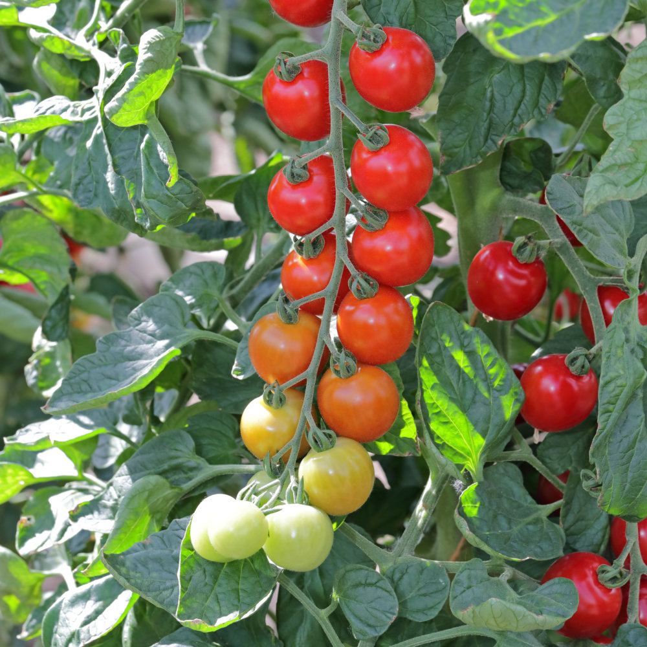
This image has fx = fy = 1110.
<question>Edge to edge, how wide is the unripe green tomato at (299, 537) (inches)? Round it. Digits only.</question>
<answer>1</answer>
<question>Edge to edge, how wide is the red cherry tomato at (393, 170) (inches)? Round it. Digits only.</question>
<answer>1</answer>
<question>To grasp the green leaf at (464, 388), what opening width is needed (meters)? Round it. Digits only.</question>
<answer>0.04</answer>
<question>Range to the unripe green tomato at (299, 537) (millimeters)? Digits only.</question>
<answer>365</answer>
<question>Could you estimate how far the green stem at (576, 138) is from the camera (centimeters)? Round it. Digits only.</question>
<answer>49</answer>
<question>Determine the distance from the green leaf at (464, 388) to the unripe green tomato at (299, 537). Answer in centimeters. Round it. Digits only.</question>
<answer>10</answer>
